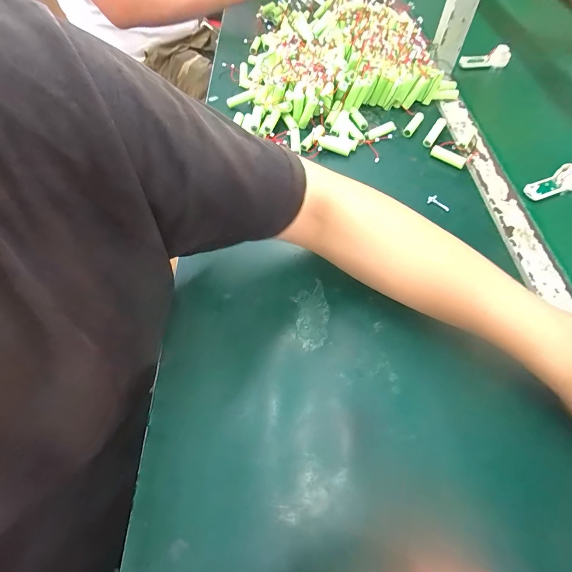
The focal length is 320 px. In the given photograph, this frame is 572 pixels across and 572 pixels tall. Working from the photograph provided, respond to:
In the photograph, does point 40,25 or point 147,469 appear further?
point 147,469

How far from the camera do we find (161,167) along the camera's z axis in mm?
193

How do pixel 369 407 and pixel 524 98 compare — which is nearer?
pixel 369 407

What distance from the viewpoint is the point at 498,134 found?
0.670 m

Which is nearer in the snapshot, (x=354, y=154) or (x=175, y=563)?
(x=175, y=563)

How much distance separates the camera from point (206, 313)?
1.179ft

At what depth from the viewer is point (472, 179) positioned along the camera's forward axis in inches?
17.95

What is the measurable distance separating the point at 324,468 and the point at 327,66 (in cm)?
55.2

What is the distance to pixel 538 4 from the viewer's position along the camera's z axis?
0.830 meters

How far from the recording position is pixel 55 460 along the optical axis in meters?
0.242

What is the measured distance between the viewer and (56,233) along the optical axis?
181mm

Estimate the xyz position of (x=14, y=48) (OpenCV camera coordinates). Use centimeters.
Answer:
(-11.9, -10.4, 14.1)

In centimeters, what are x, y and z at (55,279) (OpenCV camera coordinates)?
(-13.5, -0.4, 18.9)

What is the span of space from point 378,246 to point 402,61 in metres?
0.427

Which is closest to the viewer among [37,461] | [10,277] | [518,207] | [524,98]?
[10,277]

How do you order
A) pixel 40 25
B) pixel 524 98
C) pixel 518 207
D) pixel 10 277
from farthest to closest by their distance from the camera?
pixel 524 98 → pixel 518 207 → pixel 10 277 → pixel 40 25

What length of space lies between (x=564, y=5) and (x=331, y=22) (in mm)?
662

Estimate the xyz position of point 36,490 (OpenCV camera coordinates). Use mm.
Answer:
(-178, 146, 231)

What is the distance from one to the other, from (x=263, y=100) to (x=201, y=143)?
343mm

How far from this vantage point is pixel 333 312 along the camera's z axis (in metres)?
0.348

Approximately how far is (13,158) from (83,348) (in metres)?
0.128

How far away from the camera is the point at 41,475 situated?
9.16 inches

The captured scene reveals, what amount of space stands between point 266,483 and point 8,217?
0.258 m
